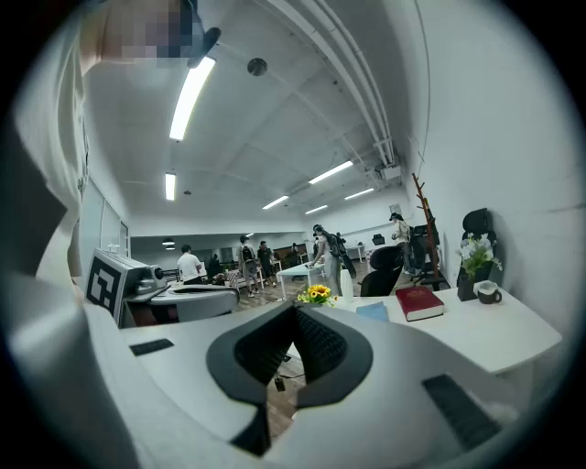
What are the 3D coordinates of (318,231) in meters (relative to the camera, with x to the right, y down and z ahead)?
(0.431, 0.010, 2.567)

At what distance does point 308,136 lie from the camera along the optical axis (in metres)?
2.961

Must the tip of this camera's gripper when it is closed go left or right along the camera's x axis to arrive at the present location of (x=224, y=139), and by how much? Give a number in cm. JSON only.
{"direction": "left", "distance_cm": 157.9}

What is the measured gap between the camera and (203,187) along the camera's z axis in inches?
162.76

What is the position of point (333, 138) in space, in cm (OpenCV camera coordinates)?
(97.5, -233.7, 305.0)

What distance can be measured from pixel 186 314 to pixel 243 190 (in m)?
5.454

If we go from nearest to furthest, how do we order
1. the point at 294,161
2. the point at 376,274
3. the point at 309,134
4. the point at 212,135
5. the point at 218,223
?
1. the point at 376,274
2. the point at 212,135
3. the point at 309,134
4. the point at 294,161
5. the point at 218,223

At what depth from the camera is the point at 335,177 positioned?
4.974 meters

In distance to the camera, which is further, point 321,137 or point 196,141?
point 321,137

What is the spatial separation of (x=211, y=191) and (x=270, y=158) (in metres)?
2.565

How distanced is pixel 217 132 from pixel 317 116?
6.980 ft

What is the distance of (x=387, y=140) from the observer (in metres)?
1.983

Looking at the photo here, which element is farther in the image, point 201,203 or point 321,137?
point 201,203

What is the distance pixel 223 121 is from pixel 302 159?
2392 mm

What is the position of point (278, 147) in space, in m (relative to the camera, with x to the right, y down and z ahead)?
(-0.426, -2.138, 3.225)

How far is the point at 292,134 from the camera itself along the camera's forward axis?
2.825 metres

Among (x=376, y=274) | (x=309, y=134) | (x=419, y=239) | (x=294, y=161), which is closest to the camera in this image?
(x=376, y=274)

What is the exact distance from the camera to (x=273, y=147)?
10.344 feet

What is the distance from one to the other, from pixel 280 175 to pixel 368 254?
148.13 inches

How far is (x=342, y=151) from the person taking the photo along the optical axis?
3598 millimetres

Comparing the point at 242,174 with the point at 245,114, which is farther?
the point at 242,174

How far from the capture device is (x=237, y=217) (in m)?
5.148

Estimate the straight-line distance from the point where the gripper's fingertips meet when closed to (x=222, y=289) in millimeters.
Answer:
113

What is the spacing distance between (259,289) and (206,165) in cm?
414.4

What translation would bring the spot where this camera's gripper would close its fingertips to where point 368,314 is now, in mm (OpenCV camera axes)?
(372, 366, 471)

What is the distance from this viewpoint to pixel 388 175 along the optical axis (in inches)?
149.02

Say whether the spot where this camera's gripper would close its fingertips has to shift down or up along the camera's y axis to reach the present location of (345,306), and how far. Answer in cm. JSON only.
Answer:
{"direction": "down", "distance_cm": 39.9}
